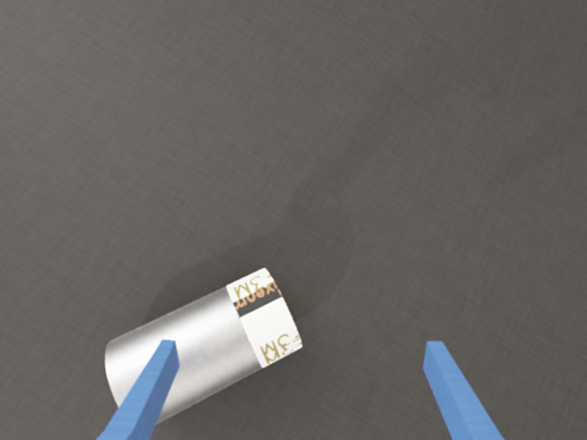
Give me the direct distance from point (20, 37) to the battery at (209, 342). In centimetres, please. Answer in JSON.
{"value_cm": 15.4}

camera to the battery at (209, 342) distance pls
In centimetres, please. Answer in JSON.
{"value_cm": 12.3}

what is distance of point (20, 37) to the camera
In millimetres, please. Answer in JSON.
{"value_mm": 160}

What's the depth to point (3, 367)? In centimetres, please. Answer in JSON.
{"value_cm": 14.1}

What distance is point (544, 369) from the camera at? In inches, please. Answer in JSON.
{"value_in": 6.9}

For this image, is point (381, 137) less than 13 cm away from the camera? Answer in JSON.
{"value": false}

